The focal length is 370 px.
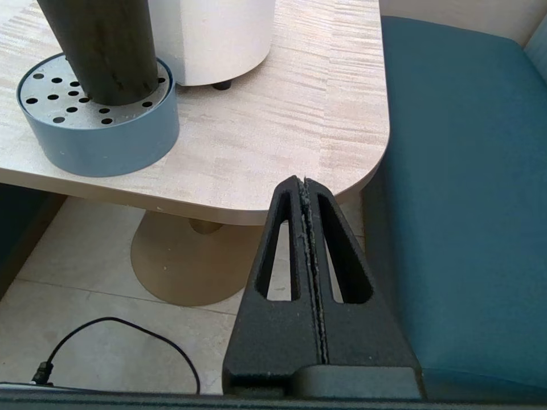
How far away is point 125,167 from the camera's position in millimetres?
297

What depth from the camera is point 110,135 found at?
269 mm

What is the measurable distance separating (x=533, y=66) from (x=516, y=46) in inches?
4.25

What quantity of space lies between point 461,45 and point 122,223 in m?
1.176

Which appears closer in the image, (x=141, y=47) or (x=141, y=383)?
(x=141, y=47)

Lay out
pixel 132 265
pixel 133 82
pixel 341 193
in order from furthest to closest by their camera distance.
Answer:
pixel 132 265 > pixel 341 193 > pixel 133 82

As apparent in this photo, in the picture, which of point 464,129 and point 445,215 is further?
point 464,129

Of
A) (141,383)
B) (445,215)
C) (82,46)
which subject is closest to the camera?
(82,46)

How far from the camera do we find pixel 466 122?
88.1 centimetres

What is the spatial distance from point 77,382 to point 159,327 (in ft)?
0.714

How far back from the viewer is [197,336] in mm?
925

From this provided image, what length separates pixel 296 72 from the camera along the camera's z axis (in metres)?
0.424

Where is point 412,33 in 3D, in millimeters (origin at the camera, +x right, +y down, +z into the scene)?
(435, -537, 1150)

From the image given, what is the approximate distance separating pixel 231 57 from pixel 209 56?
0.023 meters

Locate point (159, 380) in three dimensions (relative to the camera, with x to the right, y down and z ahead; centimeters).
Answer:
(-27.1, 41.6, 85.8)

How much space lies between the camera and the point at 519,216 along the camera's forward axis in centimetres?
71.0

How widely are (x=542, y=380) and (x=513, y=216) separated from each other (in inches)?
11.71

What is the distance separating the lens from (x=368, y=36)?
0.495m

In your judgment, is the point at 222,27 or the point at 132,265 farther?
the point at 132,265

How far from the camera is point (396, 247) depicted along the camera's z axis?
68.8cm

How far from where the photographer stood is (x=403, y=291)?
0.633m

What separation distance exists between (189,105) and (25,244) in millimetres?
851

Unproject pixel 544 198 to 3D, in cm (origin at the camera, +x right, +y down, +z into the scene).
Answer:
(55.0, -1.3, 74.5)
